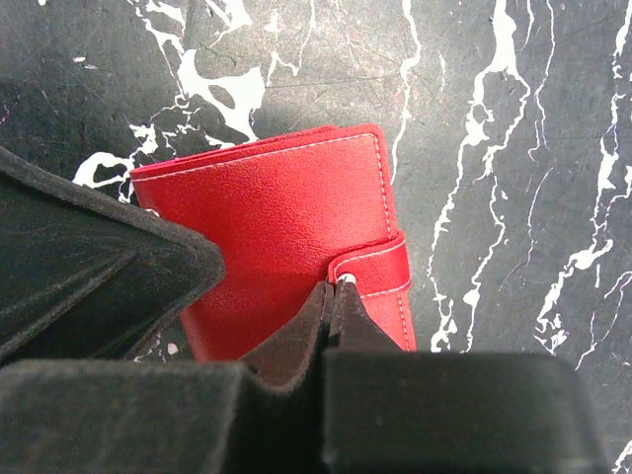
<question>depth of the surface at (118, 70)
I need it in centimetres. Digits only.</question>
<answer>14.1</answer>
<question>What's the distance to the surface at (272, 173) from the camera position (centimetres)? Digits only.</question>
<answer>14.0</answer>
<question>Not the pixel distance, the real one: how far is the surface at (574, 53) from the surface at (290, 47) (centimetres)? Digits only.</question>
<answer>11.0</answer>
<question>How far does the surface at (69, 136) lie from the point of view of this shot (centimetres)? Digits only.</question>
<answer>14.5</answer>
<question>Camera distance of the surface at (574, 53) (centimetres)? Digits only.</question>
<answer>15.8</answer>
